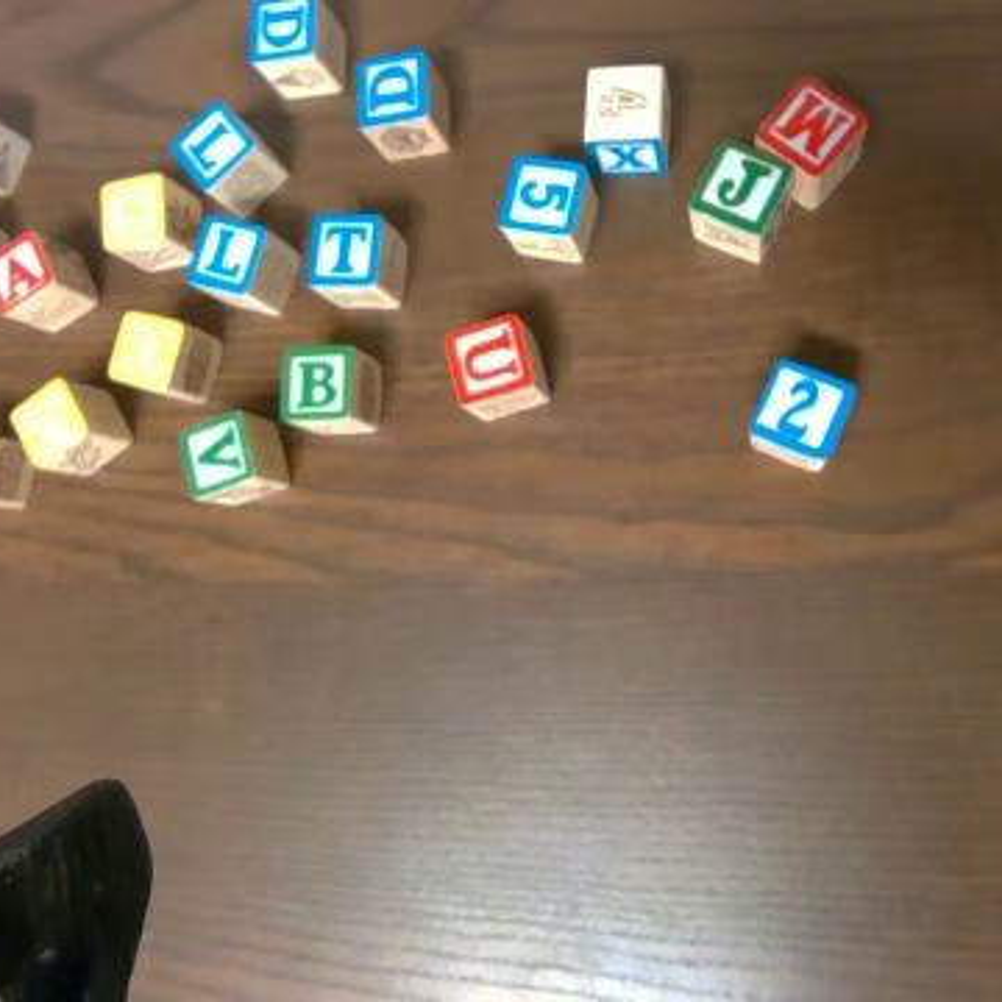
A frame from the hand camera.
Query: Suppose the red-framed cube seen at <496, 360> was accidentally set down in the yellow block seen at <148, 343>'s spot. To return it, should it go right or left in this view?
Result: Right
Query: If a robot told to pick up whichever of the red-framed cube seen at <496, 360> or the yellow block seen at <148, 343> is on the right grabbed the wrong one, which did it grab?
Result: The yellow block
